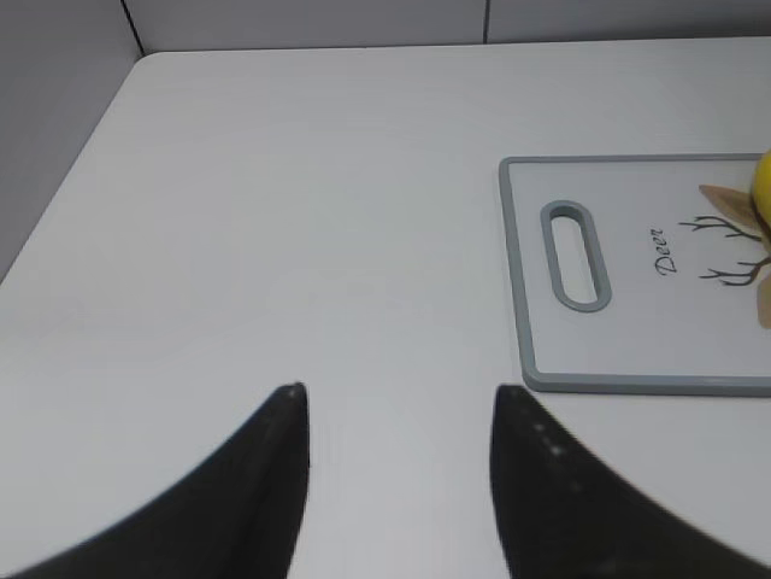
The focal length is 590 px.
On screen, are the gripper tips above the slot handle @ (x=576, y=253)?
No
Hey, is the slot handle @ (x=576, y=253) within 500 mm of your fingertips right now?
Yes
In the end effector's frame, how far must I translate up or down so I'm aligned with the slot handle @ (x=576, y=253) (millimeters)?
76 mm down
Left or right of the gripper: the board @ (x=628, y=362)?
Right
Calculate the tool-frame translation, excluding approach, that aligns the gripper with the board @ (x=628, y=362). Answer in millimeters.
153 mm right / 120 mm down
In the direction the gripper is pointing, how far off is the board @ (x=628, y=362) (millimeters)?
243 mm
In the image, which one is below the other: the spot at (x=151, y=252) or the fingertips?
The fingertips
